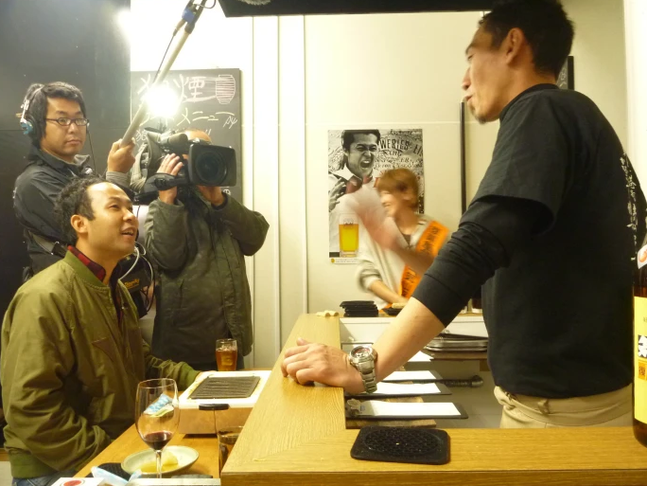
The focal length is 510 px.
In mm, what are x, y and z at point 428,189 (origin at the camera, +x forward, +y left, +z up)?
(2573, -533, 272)

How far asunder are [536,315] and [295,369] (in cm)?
42

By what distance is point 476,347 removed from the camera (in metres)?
1.89

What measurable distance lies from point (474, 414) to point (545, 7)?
5.22 feet

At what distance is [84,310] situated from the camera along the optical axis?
66.7 inches

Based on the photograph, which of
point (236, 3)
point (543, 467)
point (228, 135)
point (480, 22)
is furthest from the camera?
point (228, 135)

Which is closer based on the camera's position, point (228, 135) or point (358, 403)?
point (358, 403)

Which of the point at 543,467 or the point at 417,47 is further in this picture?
the point at 417,47

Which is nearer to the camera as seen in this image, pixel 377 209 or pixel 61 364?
pixel 61 364

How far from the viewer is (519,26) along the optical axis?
3.40ft

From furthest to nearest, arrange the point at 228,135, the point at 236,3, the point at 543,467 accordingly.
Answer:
the point at 228,135 → the point at 236,3 → the point at 543,467

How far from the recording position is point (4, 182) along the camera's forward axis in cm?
254

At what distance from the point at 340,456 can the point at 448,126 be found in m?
2.21

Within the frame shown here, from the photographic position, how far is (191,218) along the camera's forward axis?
8.06ft

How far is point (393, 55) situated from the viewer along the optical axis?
8.40 ft

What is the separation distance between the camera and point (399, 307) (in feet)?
7.64

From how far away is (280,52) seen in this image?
8.39ft

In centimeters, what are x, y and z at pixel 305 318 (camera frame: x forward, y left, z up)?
(187, 7, -28)

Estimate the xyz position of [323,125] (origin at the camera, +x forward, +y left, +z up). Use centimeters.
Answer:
(257, 0, 59)

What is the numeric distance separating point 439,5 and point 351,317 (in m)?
1.35

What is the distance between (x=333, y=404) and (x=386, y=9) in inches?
70.9

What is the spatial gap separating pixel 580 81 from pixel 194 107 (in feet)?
5.66

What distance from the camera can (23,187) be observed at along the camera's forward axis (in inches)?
98.1
